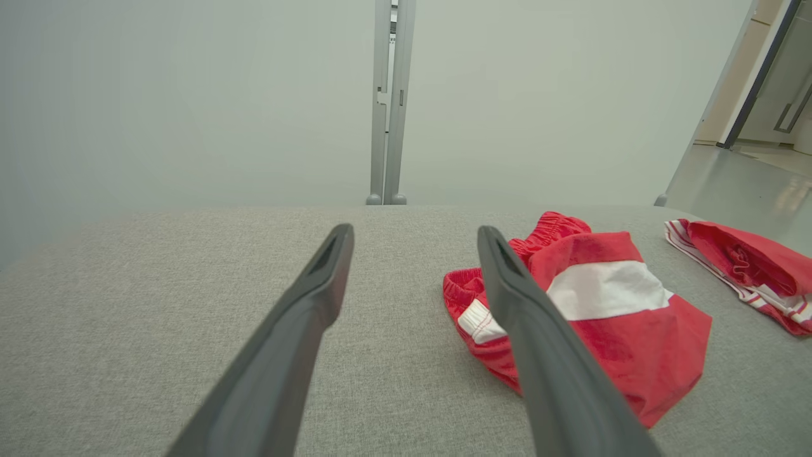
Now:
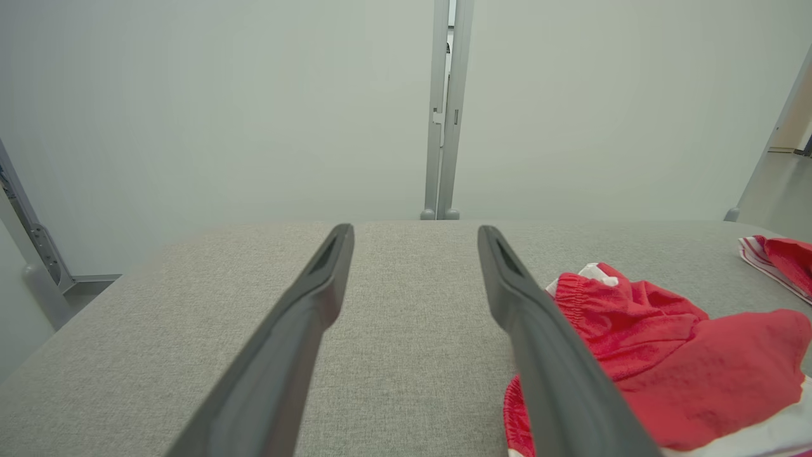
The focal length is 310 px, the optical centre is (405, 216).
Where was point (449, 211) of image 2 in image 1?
[396, 196]
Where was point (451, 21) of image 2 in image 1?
[395, 2]
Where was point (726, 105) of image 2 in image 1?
[658, 97]
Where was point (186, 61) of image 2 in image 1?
[91, 24]
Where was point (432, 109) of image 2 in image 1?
[376, 88]
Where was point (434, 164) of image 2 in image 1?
[379, 148]
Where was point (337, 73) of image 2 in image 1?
[270, 45]
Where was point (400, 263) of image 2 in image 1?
hidden
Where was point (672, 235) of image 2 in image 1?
[604, 219]
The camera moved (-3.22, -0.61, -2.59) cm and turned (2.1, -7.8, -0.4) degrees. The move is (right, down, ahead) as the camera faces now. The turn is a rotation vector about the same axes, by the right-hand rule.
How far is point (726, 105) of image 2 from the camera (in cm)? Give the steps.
In image 1: (658, 97)
Lens distortion: too large to triangulate
Depth by eye ~ 79.2 cm
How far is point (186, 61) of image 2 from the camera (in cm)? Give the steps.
In image 1: (91, 24)
Lens distortion: too large to triangulate
Depth by eye ~ 64.4 cm
